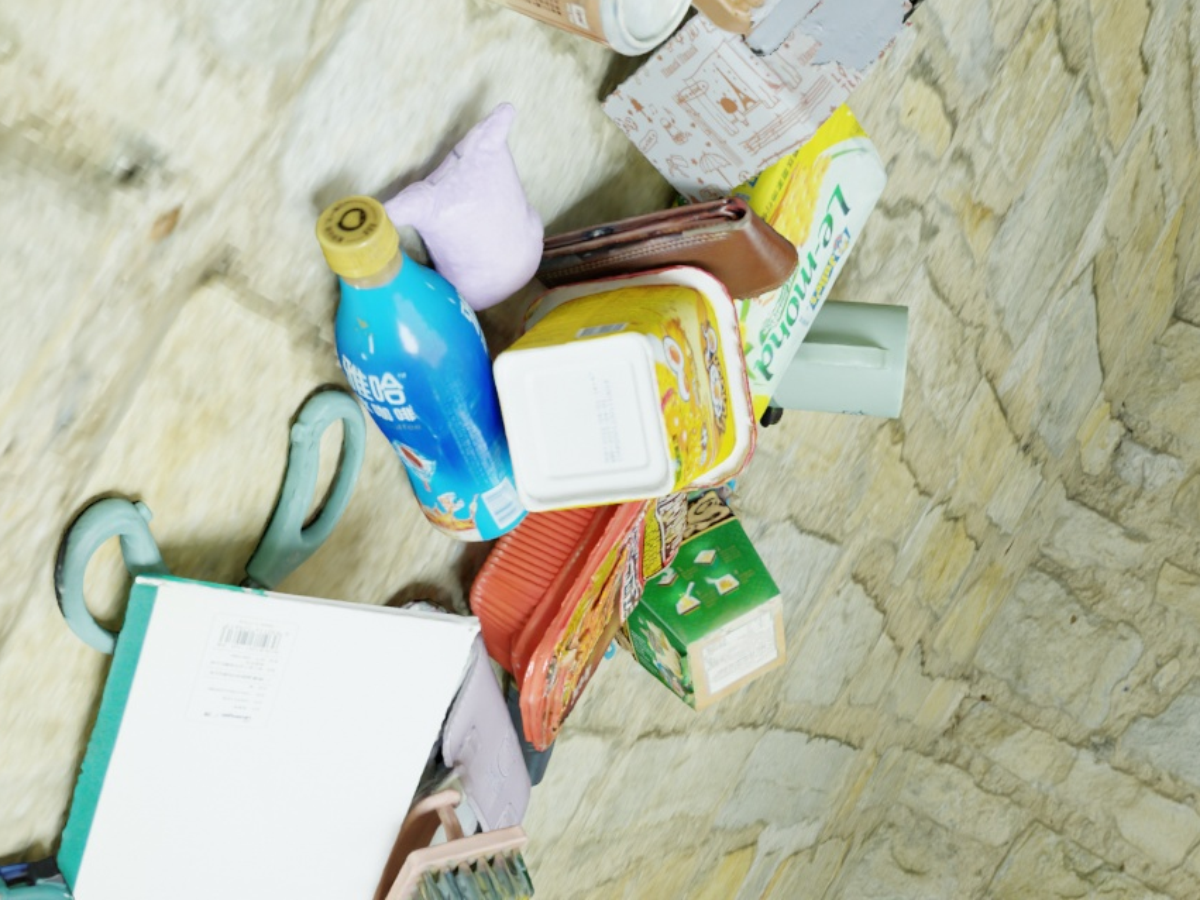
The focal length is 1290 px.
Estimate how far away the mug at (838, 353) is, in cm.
92.0
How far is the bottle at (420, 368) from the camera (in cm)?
60.1
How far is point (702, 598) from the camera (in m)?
0.873
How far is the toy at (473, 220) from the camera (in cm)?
60.2
